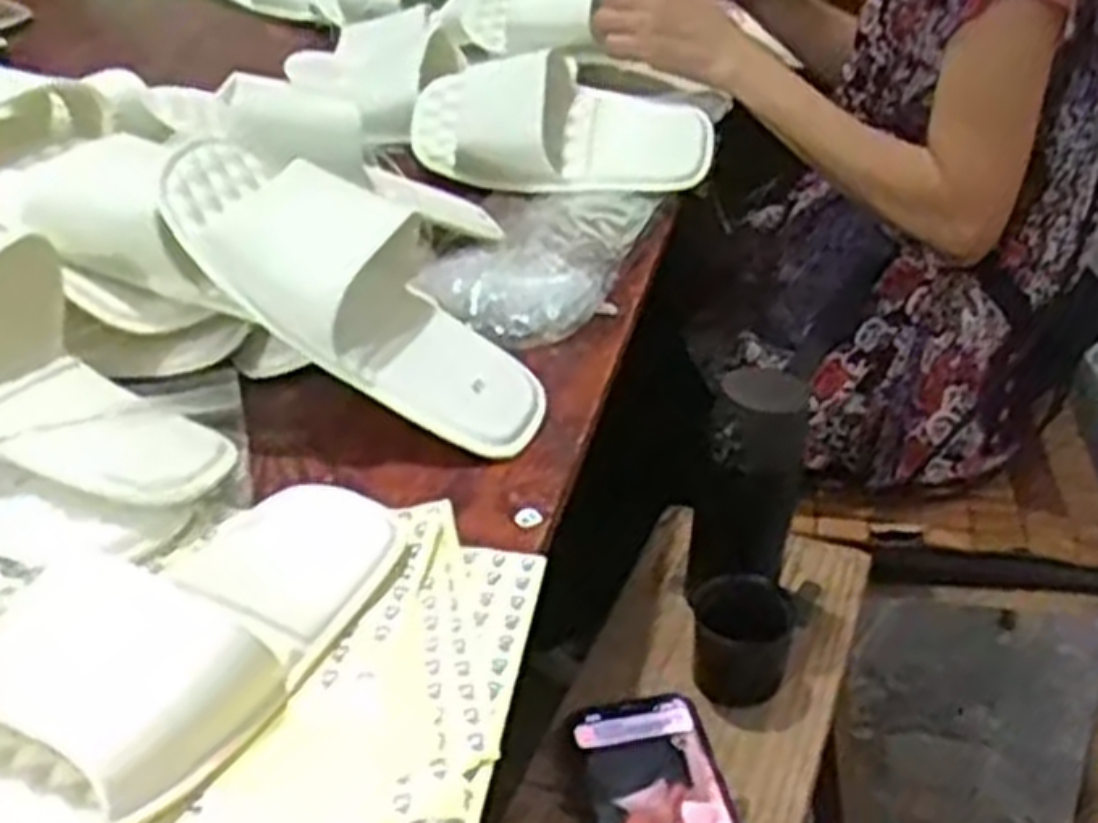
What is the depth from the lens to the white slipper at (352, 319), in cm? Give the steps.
Edges: (163, 166), (546, 396)
True size across the view ≈ 23.8 cm
Size in the image = √((546 − 163)² + (396 − 166)²) = 447 px
Focal length ≈ 1220 px
Distance = focal length × true size / size in the image = 1220 × 23.8 / 447 = 65.0 cm
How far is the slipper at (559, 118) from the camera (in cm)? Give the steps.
Edges: (410, 120), (711, 120)
True size across the view ≈ 23.2 cm
Size in the image = 711 − 410 = 301 px
Distance = focal length × true size / size in the image = 1220 × 23.2 / 301 = 94.0 cm
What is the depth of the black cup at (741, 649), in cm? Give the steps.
Edges: (741, 574), (741, 707)
True size across the view ≈ 8.4 cm
Size in the image = 707 − 574 = 133 px
Distance = focal length × true size / size in the image = 1220 × 8.4 / 133 = 77.1 cm
